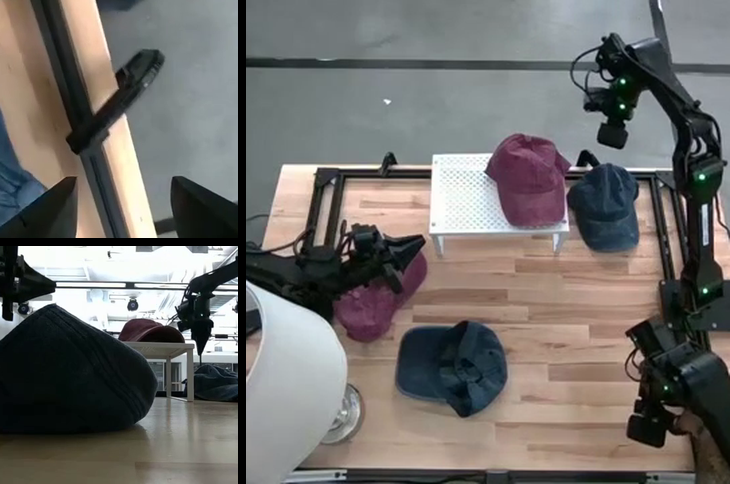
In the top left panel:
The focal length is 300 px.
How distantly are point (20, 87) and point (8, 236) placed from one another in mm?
190

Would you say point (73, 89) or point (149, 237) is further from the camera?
point (149, 237)

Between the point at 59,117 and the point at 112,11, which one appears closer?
the point at 59,117

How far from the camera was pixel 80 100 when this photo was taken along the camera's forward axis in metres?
0.229

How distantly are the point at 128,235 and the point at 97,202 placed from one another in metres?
0.040

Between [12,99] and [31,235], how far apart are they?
0.633ft

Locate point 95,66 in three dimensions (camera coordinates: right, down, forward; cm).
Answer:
(-1.9, -4.0, 23.0)

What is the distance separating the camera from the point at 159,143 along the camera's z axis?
44.53 inches

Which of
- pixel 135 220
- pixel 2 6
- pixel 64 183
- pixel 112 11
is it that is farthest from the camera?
pixel 112 11

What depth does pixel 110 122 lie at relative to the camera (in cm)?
20.4

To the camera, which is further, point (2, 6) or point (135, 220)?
point (135, 220)

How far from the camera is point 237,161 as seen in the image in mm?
1170

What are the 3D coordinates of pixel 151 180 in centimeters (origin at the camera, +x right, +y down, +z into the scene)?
(12.7, 24.2, 116.5)

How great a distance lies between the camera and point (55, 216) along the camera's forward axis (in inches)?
2.78

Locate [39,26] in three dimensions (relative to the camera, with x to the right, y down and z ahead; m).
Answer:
(-0.059, -0.068, 0.219)

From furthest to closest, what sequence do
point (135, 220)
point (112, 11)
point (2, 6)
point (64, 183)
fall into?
point (112, 11), point (135, 220), point (2, 6), point (64, 183)

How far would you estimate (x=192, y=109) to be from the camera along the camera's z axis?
1108 millimetres

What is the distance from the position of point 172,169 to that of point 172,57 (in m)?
0.423

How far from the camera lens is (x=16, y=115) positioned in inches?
9.43

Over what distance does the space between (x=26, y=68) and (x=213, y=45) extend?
0.944m

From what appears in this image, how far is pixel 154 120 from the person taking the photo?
1109 millimetres

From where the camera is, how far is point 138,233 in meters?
0.259

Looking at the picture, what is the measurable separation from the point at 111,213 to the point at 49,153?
74mm
